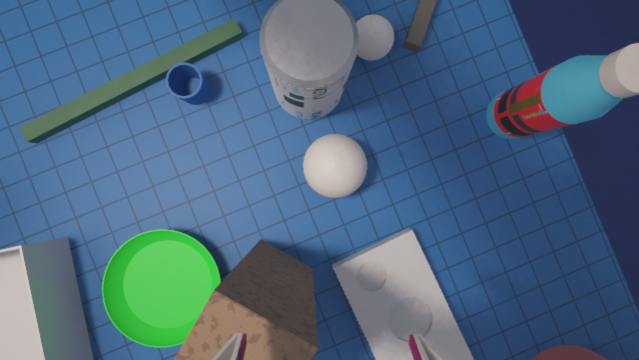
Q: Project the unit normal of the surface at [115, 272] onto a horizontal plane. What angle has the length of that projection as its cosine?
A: 37 deg
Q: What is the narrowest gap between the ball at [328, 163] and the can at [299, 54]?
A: 2.1 centimetres
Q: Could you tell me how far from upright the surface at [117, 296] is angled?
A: 41 deg
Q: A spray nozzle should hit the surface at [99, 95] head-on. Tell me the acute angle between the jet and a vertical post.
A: 0 deg
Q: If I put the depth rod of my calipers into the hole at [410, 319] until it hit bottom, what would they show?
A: 0.5 centimetres
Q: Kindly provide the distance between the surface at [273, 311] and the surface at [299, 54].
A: 15.9 centimetres
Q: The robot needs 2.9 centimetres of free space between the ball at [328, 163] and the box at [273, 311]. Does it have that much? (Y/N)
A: Y
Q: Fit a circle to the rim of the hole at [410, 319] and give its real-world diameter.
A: 4.1 centimetres
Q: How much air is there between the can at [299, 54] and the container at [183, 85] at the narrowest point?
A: 5.9 centimetres
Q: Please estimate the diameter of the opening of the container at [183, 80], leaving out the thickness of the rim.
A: 2.7 centimetres
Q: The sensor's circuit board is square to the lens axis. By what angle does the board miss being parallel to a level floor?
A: 2 deg
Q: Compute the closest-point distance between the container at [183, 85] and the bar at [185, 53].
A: 1.0 centimetres
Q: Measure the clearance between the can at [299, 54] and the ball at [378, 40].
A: 1.8 centimetres
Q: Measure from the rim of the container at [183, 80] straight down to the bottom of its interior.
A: 3.4 centimetres
